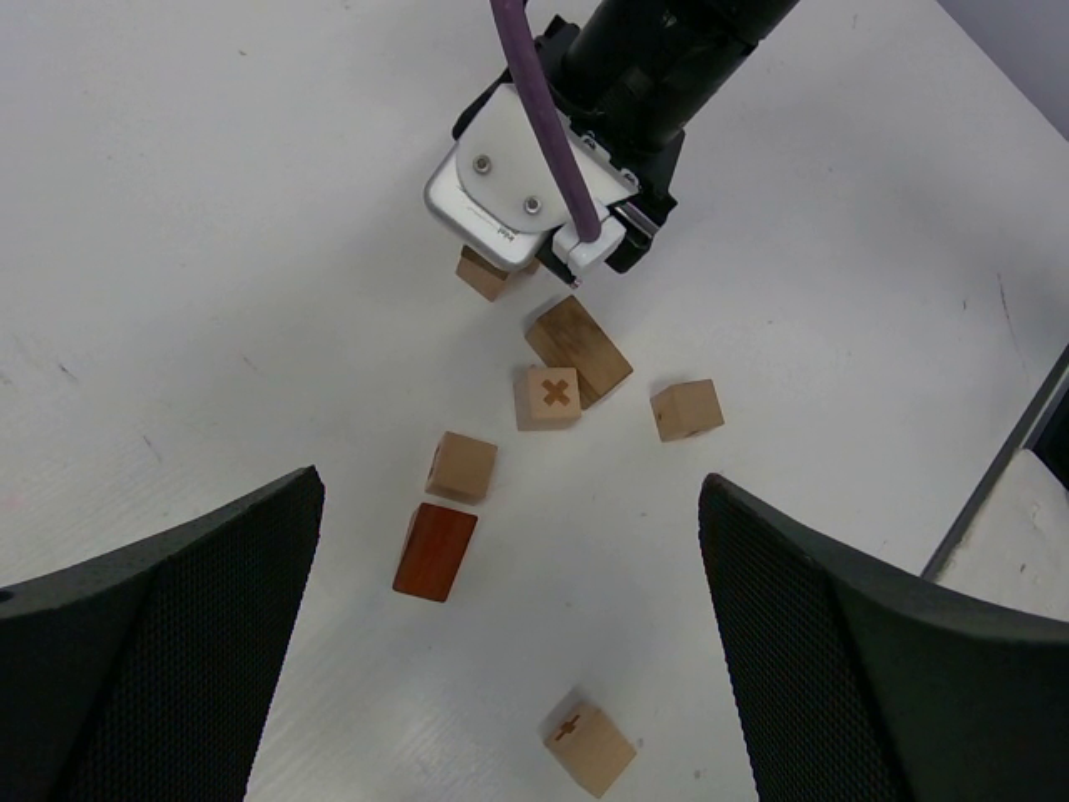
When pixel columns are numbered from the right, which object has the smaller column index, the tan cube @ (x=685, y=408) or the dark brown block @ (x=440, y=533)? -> The tan cube
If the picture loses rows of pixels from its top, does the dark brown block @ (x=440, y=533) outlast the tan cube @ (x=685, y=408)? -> Yes
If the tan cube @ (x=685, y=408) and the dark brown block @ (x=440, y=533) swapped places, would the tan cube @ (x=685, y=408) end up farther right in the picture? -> No
